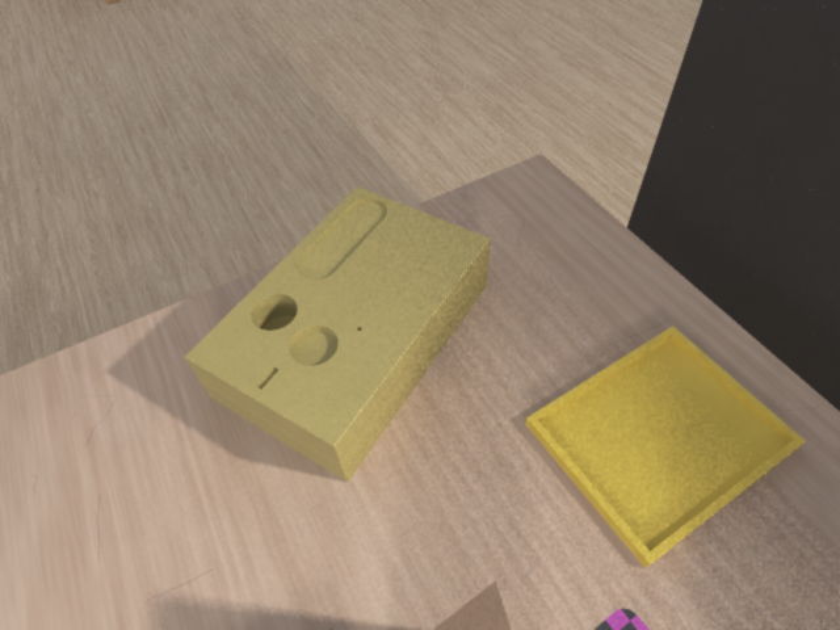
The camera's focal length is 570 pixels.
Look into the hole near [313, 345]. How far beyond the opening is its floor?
0.7 centimetres
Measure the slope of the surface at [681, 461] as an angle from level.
0 deg
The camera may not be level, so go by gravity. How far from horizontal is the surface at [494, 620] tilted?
67 deg
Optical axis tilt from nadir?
38 deg
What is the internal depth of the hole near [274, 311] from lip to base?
2.8 centimetres
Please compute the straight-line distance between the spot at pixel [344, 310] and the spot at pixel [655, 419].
24.5 centimetres
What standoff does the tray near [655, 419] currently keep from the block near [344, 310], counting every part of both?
8.9 centimetres
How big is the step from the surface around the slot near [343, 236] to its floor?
0.4 centimetres
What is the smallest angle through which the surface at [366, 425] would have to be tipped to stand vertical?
0 deg
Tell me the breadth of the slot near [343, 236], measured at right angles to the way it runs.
3.5 centimetres
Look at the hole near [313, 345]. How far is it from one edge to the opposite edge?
3.5 centimetres
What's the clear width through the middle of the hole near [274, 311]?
3.5 centimetres
